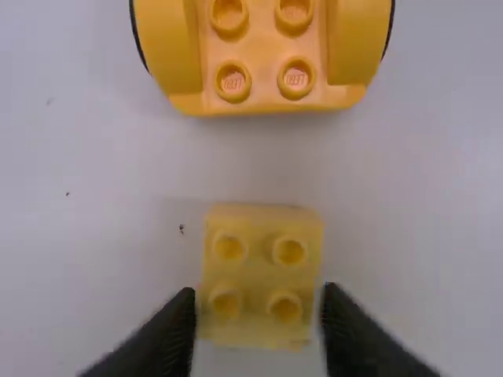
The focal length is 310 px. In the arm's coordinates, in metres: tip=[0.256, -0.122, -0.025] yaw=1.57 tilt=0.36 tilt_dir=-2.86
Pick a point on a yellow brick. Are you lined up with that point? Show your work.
Yellow brick: pixel (263, 275)
Spot straight below the gripper: (259, 302)
Gap right in the image ≈ 0.002 m
Gap up in the image ≈ 0.012 m
Image right, in the arm's axes = (cos(yaw), sin(yaw)) = (cos(1.57), sin(1.57)) = (0.001, 1.000)
Image up, in the arm's axes = (-sin(yaw), cos(yaw)) = (-1.000, 0.001)
Move = gap right * image right + gap up * image up = 0.002 * (0.001, 1.000) + 0.012 * (-1.000, 0.001) = (-0.012, 0.002) m
Goal = tip + move = (0.256, -0.122) + (-0.012, 0.002) = (0.244, -0.120) m
Distance to move = sqrt((-0.012)^2 + 0.002^2) = 0.012 m
Lined up (within 0.02 m)? 0.012 < 0.02, so yes
